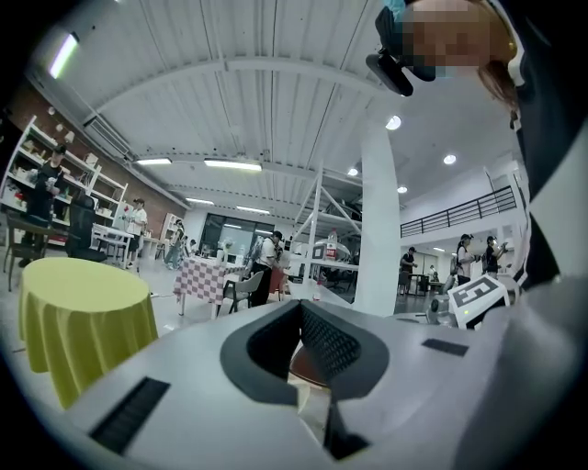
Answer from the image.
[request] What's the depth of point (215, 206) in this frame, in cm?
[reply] 485.4 cm from the camera.
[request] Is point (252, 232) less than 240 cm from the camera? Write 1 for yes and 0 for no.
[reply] 0
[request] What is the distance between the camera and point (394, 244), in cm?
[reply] Somewhere near 97.0 cm.
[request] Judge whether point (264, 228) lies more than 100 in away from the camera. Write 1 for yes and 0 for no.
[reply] 1
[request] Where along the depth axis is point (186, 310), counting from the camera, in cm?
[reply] 149.0 cm from the camera.
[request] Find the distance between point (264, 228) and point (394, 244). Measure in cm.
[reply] 456.4 cm
